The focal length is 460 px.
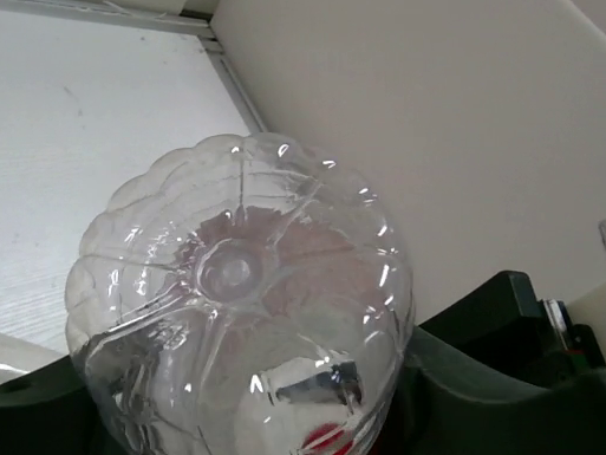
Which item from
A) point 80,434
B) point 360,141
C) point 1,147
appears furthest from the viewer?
point 360,141

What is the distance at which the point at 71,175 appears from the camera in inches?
19.64

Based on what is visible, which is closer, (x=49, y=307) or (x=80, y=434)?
(x=80, y=434)

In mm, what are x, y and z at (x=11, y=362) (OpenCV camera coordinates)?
(-246, 114, 377)

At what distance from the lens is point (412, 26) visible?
612 millimetres

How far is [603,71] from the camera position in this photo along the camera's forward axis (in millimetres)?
492

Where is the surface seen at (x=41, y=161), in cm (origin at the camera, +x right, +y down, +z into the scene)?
(-27.7, -7.0, 48.5)

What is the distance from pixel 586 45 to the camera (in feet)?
1.629

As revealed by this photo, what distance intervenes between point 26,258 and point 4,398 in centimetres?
42.8

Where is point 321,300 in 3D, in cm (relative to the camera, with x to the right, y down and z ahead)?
(0.3, 1.3, 8.1)

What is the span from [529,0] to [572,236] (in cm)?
27.1

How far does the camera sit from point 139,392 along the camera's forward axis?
7.4 centimetres

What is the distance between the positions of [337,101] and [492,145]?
0.240 m

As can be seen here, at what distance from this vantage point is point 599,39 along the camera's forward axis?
0.488 meters

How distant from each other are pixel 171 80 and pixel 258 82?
0.172 metres

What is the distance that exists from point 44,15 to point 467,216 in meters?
0.604

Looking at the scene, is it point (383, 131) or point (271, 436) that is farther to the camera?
point (383, 131)

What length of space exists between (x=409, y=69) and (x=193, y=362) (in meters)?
0.621

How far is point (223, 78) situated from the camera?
761 millimetres

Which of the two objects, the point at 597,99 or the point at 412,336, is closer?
the point at 412,336

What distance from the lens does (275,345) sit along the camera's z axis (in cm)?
7.5

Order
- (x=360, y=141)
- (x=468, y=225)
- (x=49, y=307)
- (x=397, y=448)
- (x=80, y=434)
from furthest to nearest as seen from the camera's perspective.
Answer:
(x=360, y=141) → (x=468, y=225) → (x=49, y=307) → (x=397, y=448) → (x=80, y=434)

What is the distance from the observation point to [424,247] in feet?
2.215
